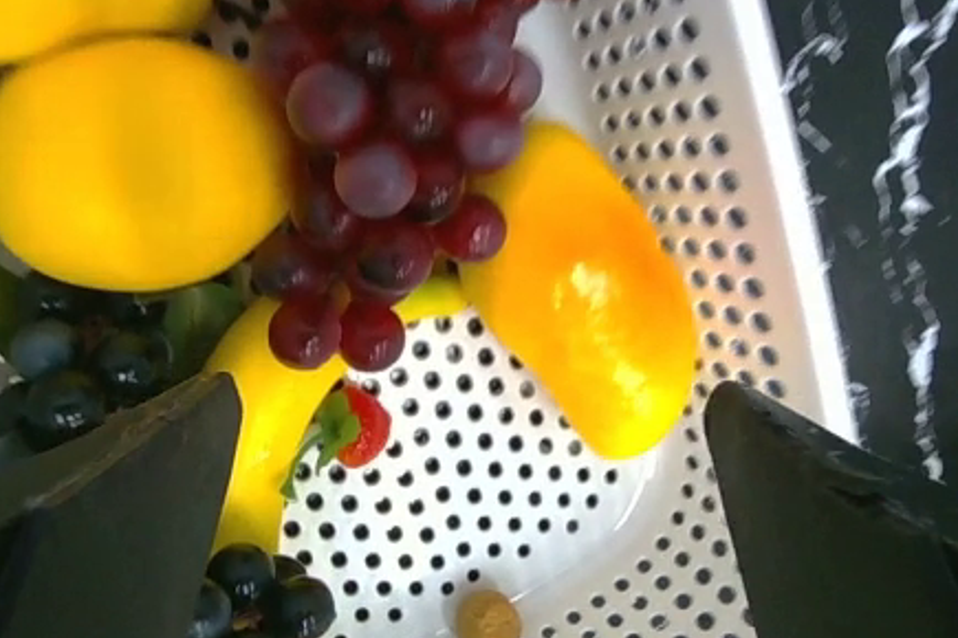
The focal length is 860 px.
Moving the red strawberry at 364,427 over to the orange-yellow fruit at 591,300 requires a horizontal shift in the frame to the right.
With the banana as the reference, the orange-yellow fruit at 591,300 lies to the right in the picture.
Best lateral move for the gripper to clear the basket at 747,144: left.
